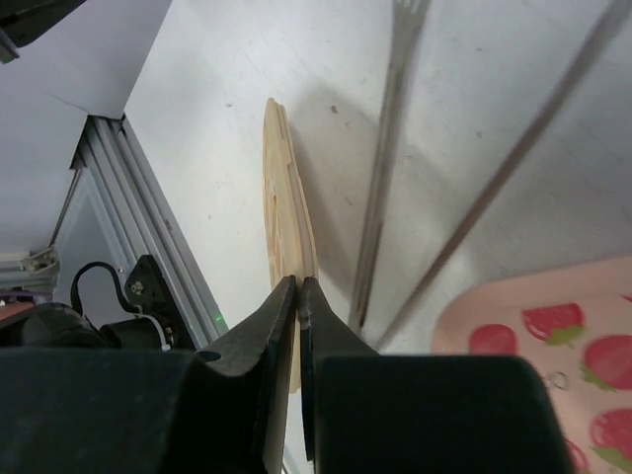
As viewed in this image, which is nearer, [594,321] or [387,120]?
[594,321]

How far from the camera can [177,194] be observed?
407 millimetres

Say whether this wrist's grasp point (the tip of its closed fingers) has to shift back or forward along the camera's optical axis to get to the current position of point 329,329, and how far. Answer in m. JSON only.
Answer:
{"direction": "back", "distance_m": 0.057}

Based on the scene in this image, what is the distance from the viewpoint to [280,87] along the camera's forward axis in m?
0.31

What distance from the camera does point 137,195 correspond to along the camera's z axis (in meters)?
0.48

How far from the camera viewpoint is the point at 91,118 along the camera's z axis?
0.54 m

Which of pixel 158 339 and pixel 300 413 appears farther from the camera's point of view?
pixel 158 339

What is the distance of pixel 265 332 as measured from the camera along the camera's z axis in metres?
0.09

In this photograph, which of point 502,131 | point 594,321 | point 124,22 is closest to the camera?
point 594,321

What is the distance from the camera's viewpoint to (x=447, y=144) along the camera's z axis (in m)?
0.23

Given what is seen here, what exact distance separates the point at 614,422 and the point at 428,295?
110 millimetres

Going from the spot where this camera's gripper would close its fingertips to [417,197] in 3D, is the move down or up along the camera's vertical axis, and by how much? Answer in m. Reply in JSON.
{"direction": "up", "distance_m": 0.045}

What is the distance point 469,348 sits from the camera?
0.579 ft

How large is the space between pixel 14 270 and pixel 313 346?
725 millimetres

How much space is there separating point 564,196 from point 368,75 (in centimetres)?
14.2

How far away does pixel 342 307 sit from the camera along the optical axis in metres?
0.28

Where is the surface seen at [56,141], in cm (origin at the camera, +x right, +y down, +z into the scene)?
(-35.2, -13.7, 51.9)

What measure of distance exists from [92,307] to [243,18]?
44.9 cm

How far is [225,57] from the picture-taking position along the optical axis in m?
0.35

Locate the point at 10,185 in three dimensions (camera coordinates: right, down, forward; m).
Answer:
(-0.424, -0.080, 0.530)

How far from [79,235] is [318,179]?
18.00 inches

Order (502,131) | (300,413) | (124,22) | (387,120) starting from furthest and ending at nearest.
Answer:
(124,22), (387,120), (502,131), (300,413)

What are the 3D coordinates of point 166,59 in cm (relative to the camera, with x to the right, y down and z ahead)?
(-16.1, -19.6, 41.1)

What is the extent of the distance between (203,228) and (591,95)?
31.7 cm

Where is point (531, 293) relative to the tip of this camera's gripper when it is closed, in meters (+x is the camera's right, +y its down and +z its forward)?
(0.096, 0.005, 0.010)

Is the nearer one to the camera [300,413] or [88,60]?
[300,413]

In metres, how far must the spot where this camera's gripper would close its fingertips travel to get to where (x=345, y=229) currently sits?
0.13
